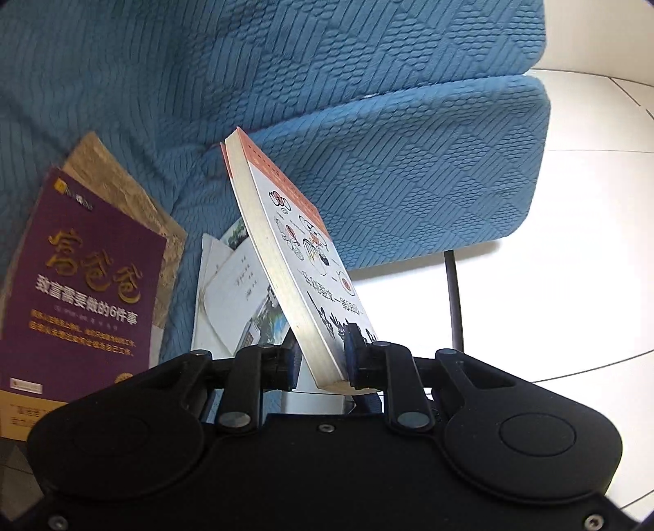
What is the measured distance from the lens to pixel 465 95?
312 mm

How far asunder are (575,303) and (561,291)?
0.155ft

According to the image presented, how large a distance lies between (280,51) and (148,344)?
361 millimetres

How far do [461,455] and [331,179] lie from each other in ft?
1.430

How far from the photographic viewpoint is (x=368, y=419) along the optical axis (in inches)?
2.44

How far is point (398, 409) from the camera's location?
0.064 meters

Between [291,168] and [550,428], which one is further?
[291,168]

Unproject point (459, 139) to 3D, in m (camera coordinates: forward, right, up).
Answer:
(0.379, 0.189, 0.168)

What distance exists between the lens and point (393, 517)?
35 mm

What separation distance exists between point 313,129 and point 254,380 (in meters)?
0.353

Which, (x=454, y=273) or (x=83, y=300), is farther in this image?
(x=454, y=273)

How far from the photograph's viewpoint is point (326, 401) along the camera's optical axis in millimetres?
631

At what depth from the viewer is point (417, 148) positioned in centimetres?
39.8

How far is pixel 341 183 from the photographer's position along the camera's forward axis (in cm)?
45.9

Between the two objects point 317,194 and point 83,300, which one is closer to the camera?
point 83,300

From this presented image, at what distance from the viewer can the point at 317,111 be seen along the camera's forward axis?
1.216 feet

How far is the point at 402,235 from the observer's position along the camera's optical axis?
1.840 ft

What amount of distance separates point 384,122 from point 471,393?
36.1 cm

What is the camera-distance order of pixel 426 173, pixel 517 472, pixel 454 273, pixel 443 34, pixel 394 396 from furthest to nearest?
pixel 454 273, pixel 426 173, pixel 443 34, pixel 394 396, pixel 517 472

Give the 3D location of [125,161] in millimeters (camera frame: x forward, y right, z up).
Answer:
(270, -216, 105)

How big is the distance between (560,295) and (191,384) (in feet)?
2.473

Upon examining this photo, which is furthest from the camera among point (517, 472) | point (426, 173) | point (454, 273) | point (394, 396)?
point (454, 273)

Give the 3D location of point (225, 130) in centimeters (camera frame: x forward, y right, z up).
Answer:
(38.6, -13.9, 17.8)
